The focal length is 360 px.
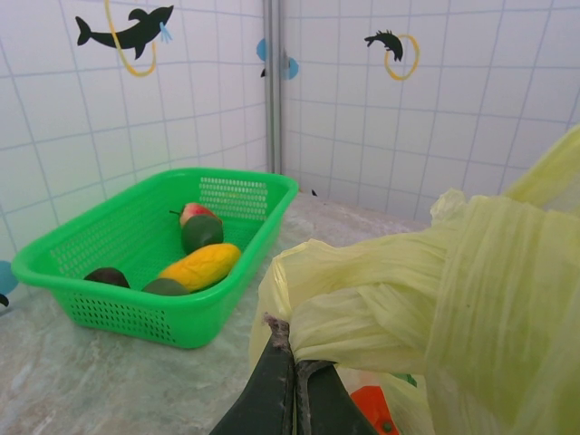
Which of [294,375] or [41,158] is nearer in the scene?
[294,375]

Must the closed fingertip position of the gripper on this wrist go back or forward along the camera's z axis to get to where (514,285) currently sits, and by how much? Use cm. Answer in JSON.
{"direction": "back", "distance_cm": 2.0}

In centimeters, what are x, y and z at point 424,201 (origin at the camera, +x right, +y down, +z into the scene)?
(28.8, -3.7, 75.4)

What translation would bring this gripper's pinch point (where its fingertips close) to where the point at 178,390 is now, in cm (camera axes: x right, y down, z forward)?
(-11.2, 13.8, 25.6)

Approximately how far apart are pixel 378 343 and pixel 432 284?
1.9cm

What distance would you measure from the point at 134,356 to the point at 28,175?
11.51 inches

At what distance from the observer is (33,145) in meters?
0.473

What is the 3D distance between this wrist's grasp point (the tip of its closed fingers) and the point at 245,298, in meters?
0.397

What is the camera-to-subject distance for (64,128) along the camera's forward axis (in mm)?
500

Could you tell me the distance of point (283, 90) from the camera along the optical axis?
84.6 centimetres

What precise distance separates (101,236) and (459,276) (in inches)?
20.38

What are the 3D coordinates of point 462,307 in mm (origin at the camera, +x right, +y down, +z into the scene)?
(39, 20, 79)

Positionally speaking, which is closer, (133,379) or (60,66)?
(133,379)

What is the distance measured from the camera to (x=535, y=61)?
57.1 cm

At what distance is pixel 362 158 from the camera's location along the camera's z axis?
2.617 feet

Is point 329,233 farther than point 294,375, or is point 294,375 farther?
point 329,233

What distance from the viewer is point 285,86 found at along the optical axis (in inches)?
33.14

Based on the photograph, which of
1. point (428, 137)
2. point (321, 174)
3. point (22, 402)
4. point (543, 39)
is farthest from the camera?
point (321, 174)

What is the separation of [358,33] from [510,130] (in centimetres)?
34.2

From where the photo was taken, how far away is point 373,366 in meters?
0.087

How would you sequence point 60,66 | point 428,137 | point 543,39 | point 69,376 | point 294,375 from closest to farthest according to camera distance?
1. point 294,375
2. point 69,376
3. point 60,66
4. point 543,39
5. point 428,137

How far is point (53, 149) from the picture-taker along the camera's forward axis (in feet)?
1.622

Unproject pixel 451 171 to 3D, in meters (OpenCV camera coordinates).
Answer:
(0.323, -0.094, 0.702)

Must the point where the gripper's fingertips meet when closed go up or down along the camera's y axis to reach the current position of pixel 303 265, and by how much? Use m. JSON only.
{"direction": "up", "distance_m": 0.020}

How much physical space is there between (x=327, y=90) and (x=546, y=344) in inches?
30.79

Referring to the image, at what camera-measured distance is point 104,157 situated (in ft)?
1.833

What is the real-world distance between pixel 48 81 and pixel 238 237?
356mm
